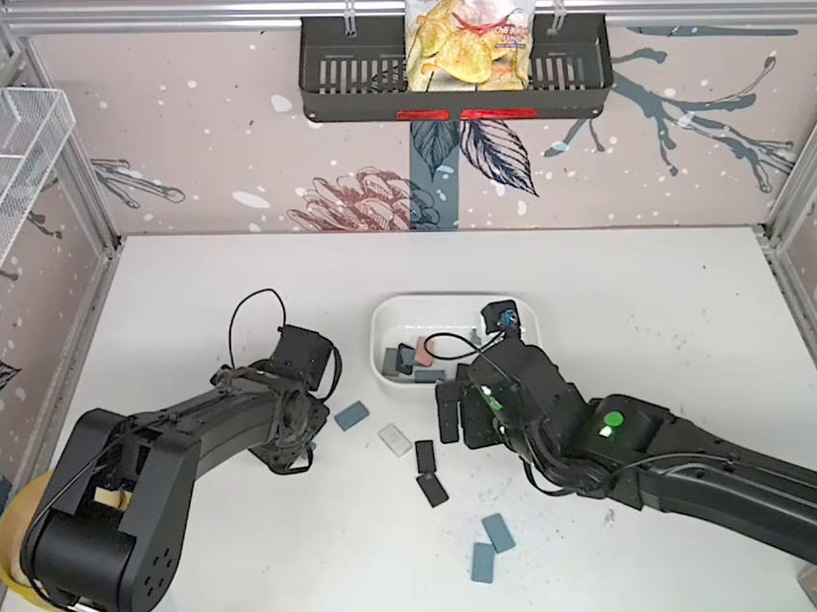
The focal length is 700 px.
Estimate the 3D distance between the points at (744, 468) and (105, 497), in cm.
47.7
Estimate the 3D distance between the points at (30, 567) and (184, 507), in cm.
10.8
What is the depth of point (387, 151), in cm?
116.5
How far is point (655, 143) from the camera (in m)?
1.173
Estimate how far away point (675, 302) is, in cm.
113.6
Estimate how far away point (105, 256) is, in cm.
126.3
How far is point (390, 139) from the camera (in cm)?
114.9
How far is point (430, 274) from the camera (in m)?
1.214
